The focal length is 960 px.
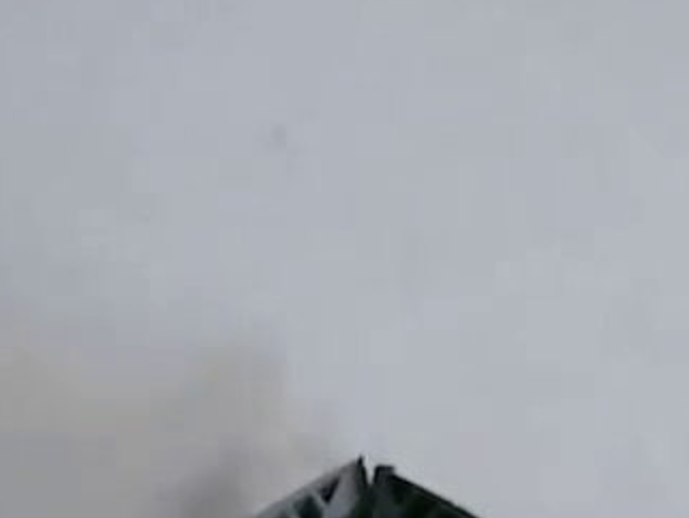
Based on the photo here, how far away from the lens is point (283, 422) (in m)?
0.149

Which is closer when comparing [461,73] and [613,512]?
[613,512]

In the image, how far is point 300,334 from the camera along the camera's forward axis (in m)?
0.153

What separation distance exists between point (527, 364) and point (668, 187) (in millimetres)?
40

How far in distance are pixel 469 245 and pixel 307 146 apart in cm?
3.2

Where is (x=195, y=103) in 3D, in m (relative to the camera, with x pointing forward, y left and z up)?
(0.165, 0.025, 0.026)

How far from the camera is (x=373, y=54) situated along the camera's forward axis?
0.551ft

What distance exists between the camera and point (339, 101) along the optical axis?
165mm

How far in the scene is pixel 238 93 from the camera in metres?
0.165

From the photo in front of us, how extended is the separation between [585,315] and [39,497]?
88mm

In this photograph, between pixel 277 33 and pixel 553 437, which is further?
pixel 277 33

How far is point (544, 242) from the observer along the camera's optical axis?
15.8 centimetres

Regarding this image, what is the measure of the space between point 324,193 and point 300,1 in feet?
0.117

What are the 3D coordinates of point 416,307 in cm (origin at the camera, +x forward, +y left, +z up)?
(15.5, -1.2, -0.8)

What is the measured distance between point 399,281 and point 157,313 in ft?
0.126

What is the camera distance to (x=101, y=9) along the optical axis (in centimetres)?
17.0

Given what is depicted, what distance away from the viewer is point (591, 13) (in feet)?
0.562

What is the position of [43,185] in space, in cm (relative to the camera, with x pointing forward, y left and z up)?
(16.0, 4.8, 1.2)

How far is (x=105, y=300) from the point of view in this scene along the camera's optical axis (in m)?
0.154

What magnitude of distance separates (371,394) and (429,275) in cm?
2.2
